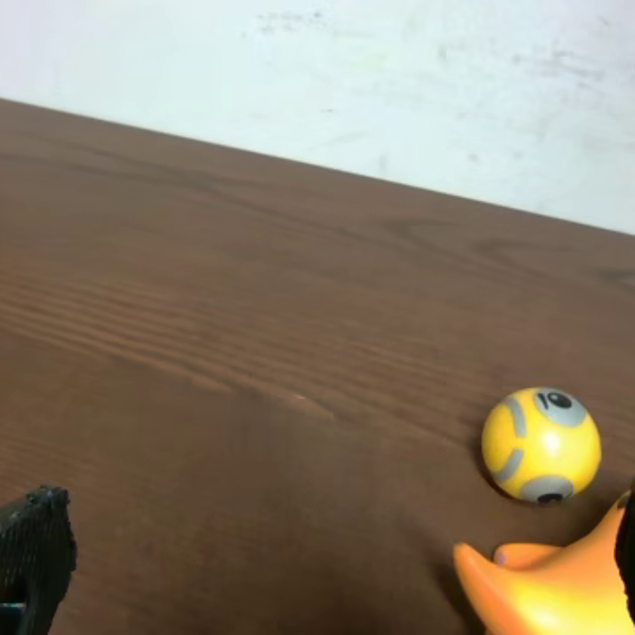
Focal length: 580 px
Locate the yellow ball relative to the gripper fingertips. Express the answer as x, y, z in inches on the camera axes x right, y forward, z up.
(3.8, 7.0, -0.8)
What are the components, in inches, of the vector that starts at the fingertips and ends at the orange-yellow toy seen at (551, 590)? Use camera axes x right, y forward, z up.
(3.0, 4.2, -2.5)
